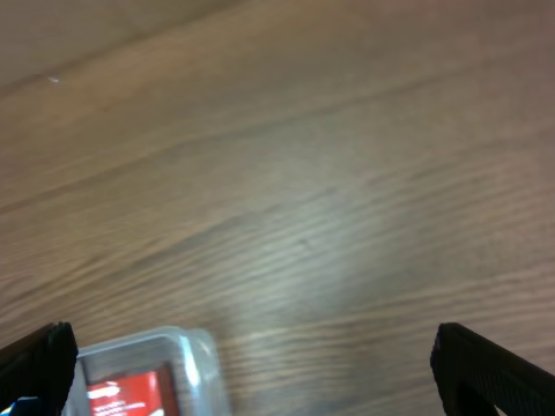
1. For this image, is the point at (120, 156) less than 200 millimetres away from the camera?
no
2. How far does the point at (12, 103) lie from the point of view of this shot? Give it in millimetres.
461 millimetres
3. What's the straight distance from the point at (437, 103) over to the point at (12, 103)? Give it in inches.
20.3 inches
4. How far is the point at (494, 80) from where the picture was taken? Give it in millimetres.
396 millimetres
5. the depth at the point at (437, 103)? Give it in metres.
0.398 metres
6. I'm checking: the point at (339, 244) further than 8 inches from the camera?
yes
